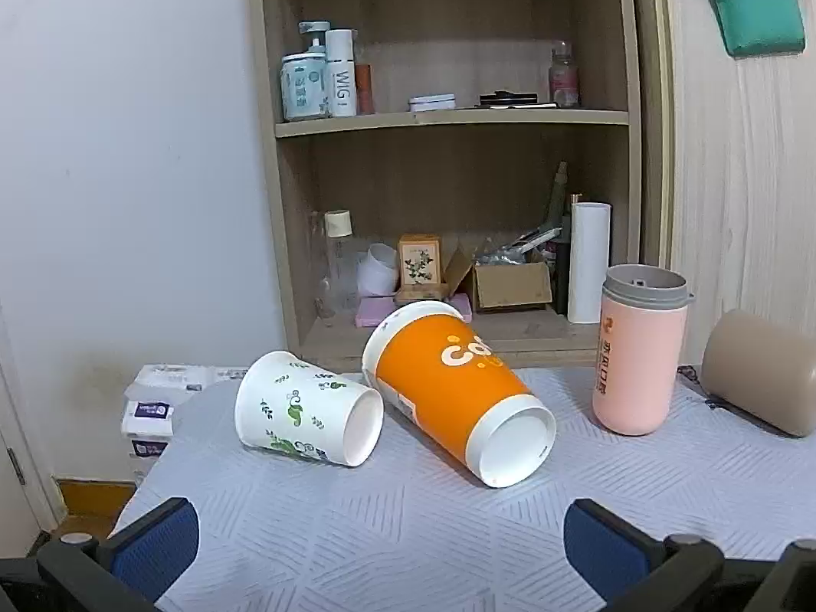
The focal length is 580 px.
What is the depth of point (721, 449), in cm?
39.7
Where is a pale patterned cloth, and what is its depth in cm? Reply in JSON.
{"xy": [445, 557], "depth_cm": 32.7}
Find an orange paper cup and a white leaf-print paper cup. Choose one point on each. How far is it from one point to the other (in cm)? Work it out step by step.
Orange paper cup: pixel (457, 390), depth ≈ 38.5 cm
White leaf-print paper cup: pixel (307, 409), depth ≈ 38.7 cm
Offset in the image plane ≈ 10.2 cm
Depth offset = 38.7 - 38.5 = 0.2 cm
Straight-line distance = √(offset in the image plane² + depth offset²) = √(10.2² + 0.2²) = 10.2 cm
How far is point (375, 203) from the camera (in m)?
1.009
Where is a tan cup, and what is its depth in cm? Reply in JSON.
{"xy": [768, 371], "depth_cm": 38.2}
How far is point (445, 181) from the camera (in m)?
0.983
